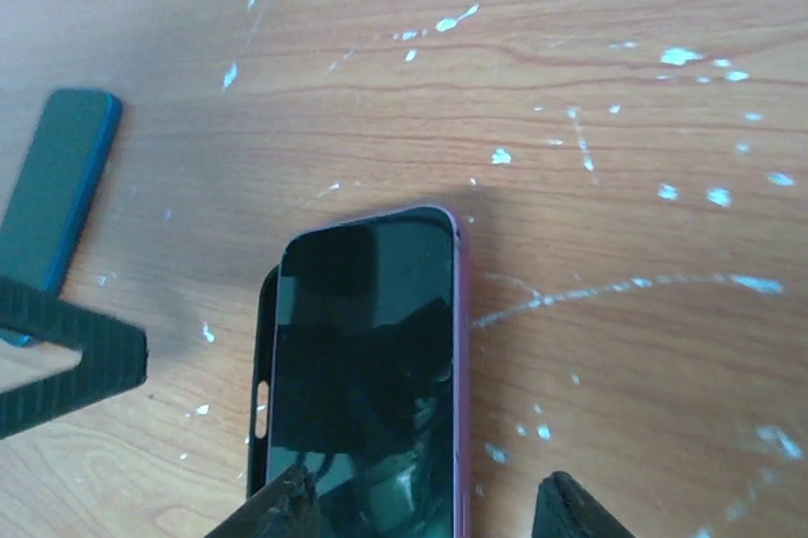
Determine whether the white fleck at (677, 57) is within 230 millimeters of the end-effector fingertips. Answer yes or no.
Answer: Yes
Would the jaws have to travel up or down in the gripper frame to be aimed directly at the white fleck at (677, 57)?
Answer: Up
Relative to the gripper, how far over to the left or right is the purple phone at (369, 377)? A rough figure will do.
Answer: Left 18 millimeters
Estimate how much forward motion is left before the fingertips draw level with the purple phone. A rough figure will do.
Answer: About 60 millimeters
